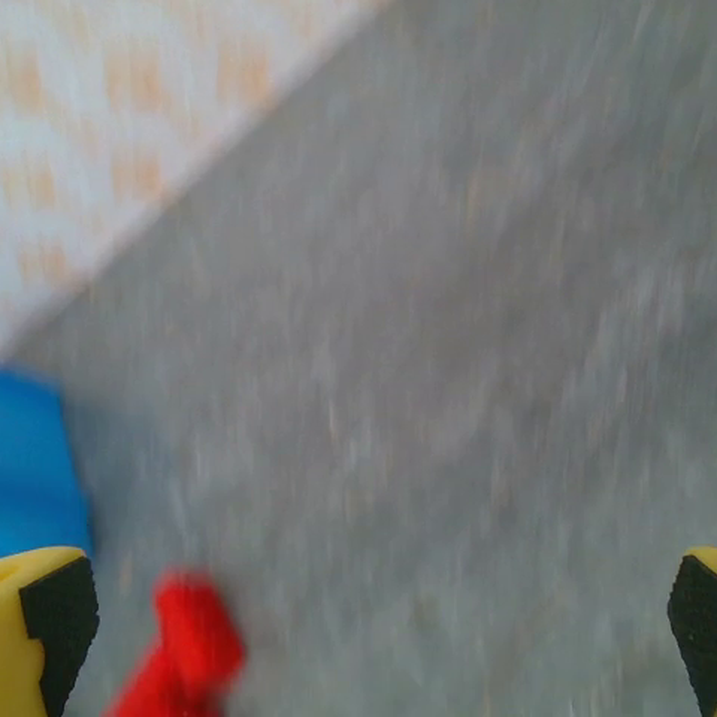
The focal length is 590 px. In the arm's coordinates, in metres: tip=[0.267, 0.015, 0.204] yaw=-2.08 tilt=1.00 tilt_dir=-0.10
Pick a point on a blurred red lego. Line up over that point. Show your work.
Blurred red lego: pixel (187, 643)
Where the gripper would land: (629, 602)
Offset right in the image ≈ -0.228 m
Offset up in the image ≈ -0.018 m
Image right, in the arm's axes = (cos(yaw), sin(yaw)) = (cos(-2.08), sin(-2.08)) = (-0.487, -0.873)
Image up, in the arm's axes = (-sin(yaw), cos(yaw)) = (0.873, -0.487)
Move = offset right × image right + offset up × image up = -0.228 × (-0.487, -0.873) + (-0.018) × (0.873, -0.487) = (0.095, 0.208) m
New position = tip + move = (0.267, 0.015) + (0.095, 0.208) = (0.362, 0.223) m
Length of the move = √(0.095² + 0.208²) = 0.229 m
Already lined up (within 0.02 m)? 0.229 ≥ 0.02, so no
